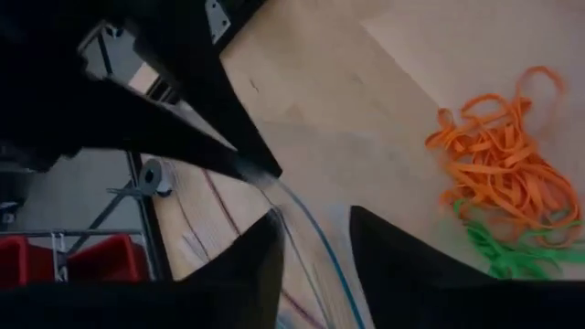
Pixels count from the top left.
- quick q: the spot at pixel (398, 295) farther from cam than the spot at pixel (145, 221)? True or false?
= False.
- Depth estimate for the spot at pixel (459, 192), please. Give it in inches. Leave out the unit.
= 10.8
- How much distance separates the camera from the spot at pixel (306, 125) in inches? Leave out the unit.
= 15.8
- What's the depth to the spot at pixel (509, 15) in inches? Leave out the unit.
= 11.4
